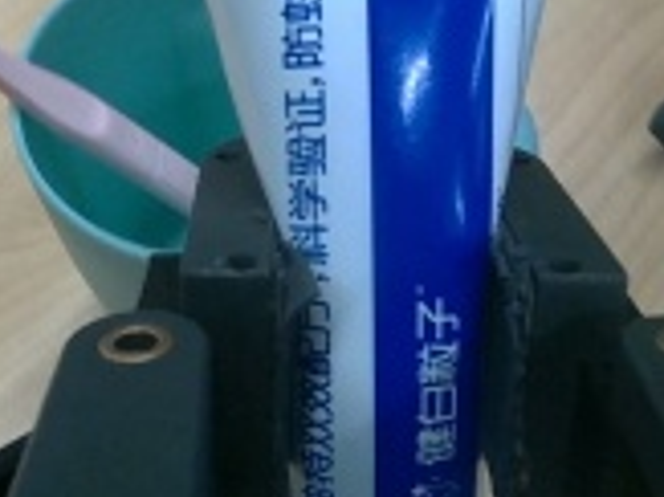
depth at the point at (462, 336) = 9.2 cm
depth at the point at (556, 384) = 8.5 cm
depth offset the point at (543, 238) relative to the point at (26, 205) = -19.1 cm
